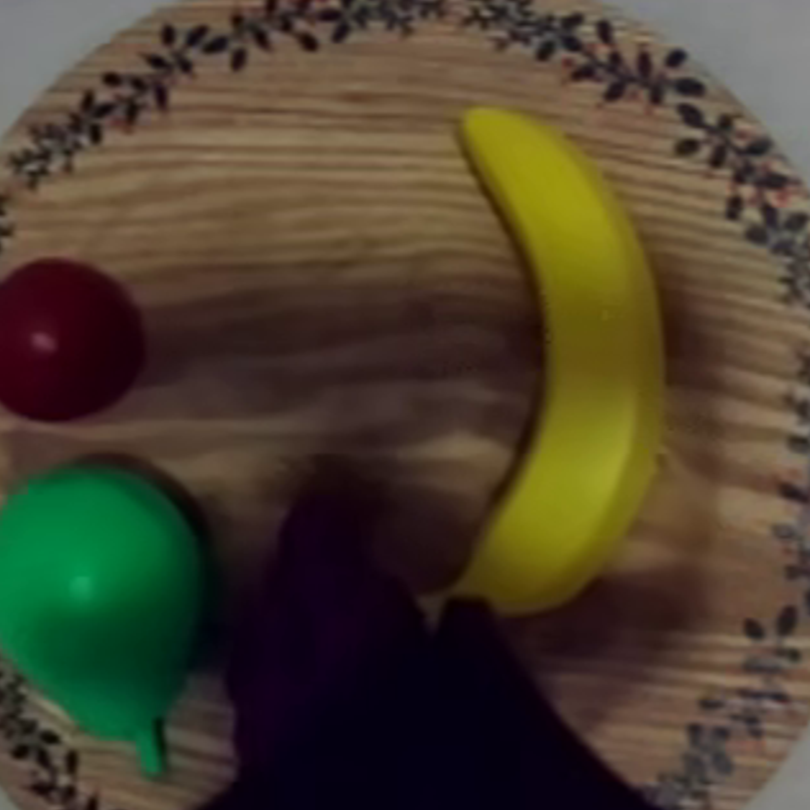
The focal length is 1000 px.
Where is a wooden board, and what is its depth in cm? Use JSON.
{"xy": [231, 162], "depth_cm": 28.5}
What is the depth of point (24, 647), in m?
0.23
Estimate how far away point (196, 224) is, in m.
0.29
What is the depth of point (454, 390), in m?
0.28
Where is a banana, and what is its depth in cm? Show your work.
Pixel: (567, 508)
Opposite edges: (555, 607), (563, 135)
Apparent span = sqrt((563 - 555)^2 + (607 - 135)^2) = 472 px
True span ≈ 12.6 cm
Distance from the camera = focal length * true span / apparent span = 1000 * 12.6 / 472 = 26.7 cm
